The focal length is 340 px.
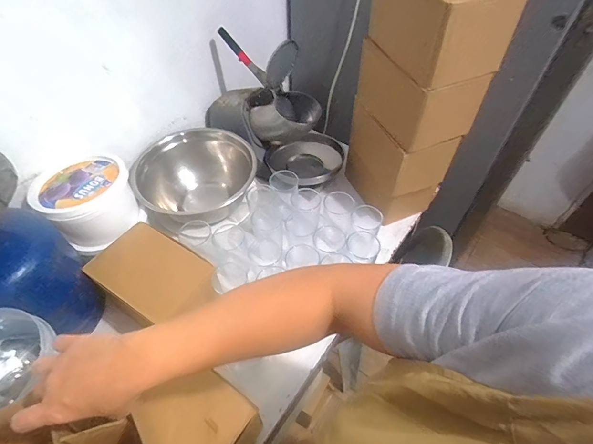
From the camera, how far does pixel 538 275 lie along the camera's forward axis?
0.731 ft

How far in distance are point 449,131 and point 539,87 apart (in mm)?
436

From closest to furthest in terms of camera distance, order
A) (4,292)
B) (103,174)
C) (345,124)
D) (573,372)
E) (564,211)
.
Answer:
(573,372) → (4,292) → (103,174) → (345,124) → (564,211)

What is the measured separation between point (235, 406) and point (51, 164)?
0.585m

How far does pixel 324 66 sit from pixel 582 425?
1073 millimetres

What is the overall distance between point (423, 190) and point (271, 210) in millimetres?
381

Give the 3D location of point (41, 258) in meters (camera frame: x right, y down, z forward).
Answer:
(-0.417, 0.060, 0.562)

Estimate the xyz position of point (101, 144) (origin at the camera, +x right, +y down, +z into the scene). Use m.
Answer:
(-0.443, -0.178, 0.780)

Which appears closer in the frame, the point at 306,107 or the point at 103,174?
the point at 103,174

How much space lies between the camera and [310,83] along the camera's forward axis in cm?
114.7

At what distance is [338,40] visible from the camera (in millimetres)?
979

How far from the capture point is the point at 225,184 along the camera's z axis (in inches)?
35.63

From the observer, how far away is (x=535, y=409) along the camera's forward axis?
183mm

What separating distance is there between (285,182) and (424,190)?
349 millimetres

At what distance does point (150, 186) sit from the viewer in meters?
0.786

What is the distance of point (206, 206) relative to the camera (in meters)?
0.931

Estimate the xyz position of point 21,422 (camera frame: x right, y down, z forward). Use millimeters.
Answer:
(-260, 189, 324)

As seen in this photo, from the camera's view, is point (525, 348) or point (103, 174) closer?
point (525, 348)

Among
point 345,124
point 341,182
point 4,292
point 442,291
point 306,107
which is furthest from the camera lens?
point 345,124

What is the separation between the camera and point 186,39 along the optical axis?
87.5 cm

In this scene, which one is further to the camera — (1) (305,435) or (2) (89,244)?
(1) (305,435)

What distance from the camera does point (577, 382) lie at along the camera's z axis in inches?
7.09

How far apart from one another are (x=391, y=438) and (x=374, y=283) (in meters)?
0.121
